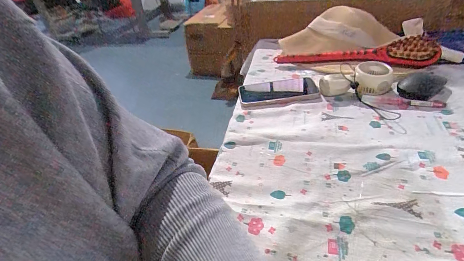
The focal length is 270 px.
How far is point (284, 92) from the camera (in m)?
0.526
